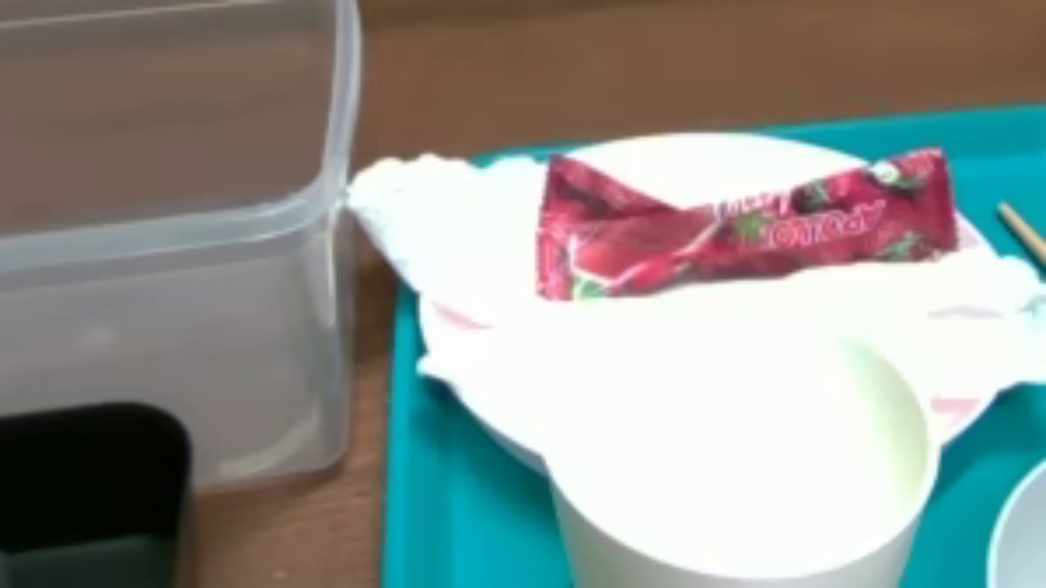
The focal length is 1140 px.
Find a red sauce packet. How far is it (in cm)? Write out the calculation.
Position in the image: (624, 246)
Edges: (539, 229), (952, 221)
Apparent span = √((952 − 539)² + (229 − 221)²) = 413 px
True span ≈ 13.2 cm
Distance = focal length × true span / apparent span = 1140 × 13.2 / 413 = 36.4 cm
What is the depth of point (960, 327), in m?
0.348
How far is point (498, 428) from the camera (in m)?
0.317
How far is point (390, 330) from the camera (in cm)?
38.5
